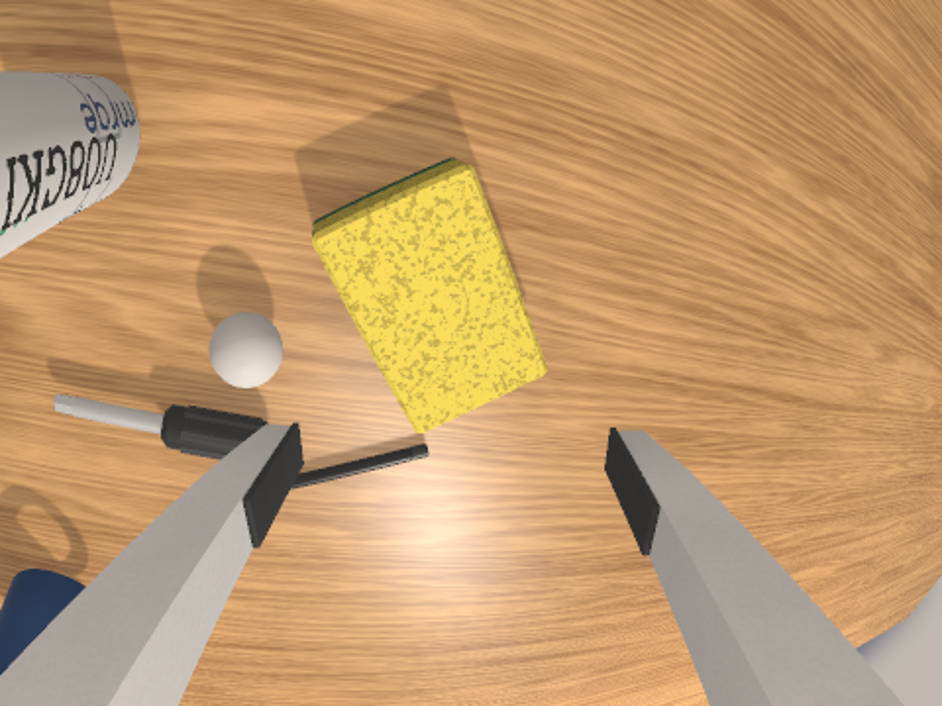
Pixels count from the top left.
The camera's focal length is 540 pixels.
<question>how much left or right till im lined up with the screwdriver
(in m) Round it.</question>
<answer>left: 0.13 m</answer>
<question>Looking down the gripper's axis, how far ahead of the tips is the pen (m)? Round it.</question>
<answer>0.14 m</answer>
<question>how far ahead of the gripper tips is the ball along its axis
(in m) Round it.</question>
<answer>0.09 m</answer>
